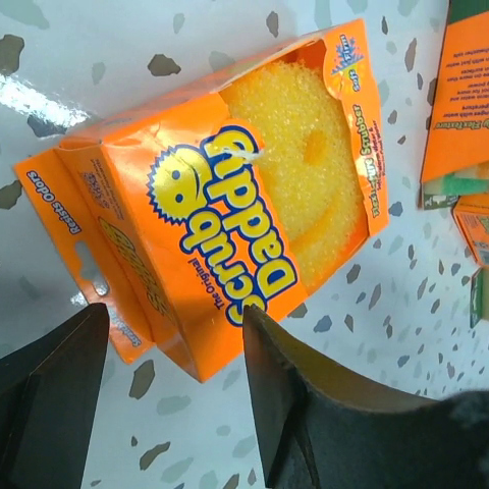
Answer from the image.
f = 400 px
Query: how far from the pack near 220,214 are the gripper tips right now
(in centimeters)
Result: 4.0 cm.
